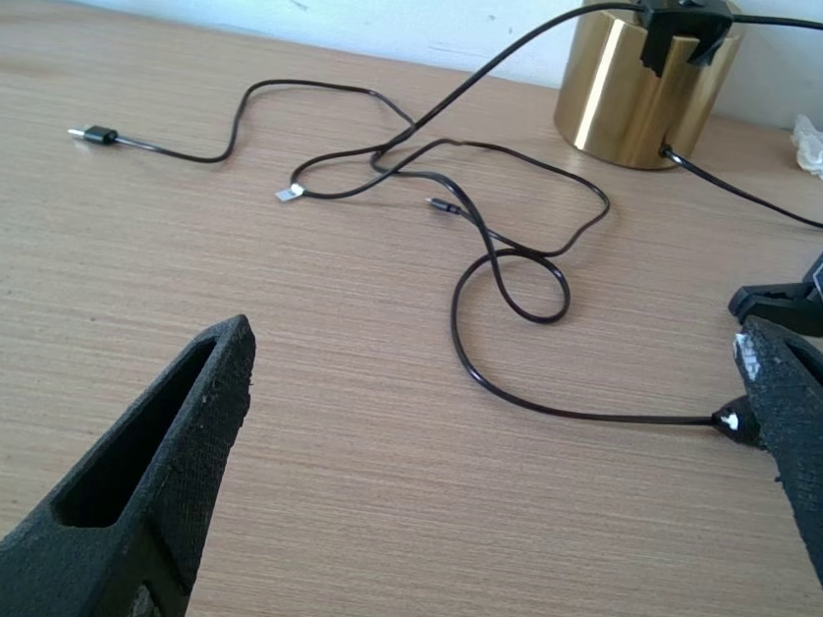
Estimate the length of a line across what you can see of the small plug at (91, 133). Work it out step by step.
Actual size ≈ 3.4 cm
Opposite edges: (68, 130), (116, 137)
Apparent size = √((116 - 68)² + (137 - 130)²) = 49 px
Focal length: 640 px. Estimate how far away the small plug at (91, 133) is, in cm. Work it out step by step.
Depth = focal length · actual size / apparent size = 640 · 3.4 / 49 = 44.4 cm
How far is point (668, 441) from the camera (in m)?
0.345
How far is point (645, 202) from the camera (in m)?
0.485
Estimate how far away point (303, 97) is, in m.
0.516
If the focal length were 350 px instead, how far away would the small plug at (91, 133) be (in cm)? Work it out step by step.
Depth = focal length · actual size / apparent size = 350 · 3.4 / 49 = 24.3 cm
